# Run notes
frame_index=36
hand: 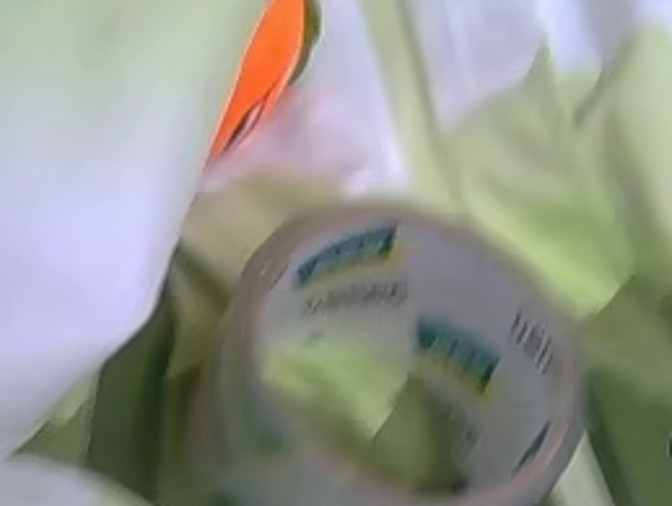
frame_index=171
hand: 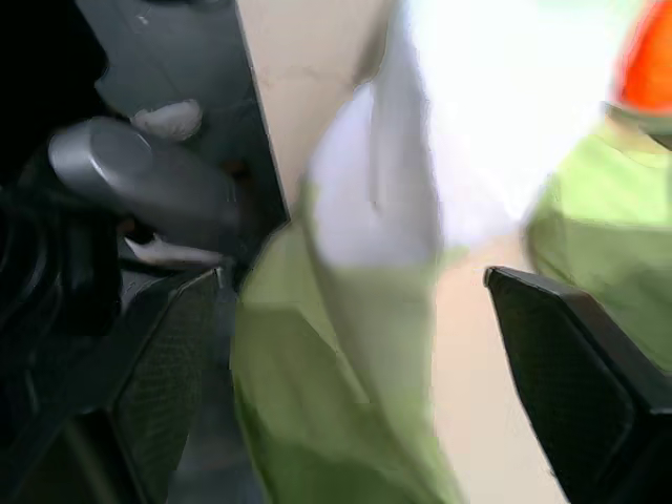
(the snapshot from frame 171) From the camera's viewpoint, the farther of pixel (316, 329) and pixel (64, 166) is pixel (64, 166).
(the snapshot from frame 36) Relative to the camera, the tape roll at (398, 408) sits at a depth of 0.263 m.
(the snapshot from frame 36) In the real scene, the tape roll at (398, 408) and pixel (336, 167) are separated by 0.074 m, point to point.
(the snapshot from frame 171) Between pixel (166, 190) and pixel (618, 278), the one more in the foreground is pixel (618, 278).
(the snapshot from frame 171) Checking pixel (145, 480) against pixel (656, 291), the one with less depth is pixel (145, 480).
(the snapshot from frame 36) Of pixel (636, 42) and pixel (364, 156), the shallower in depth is pixel (364, 156).
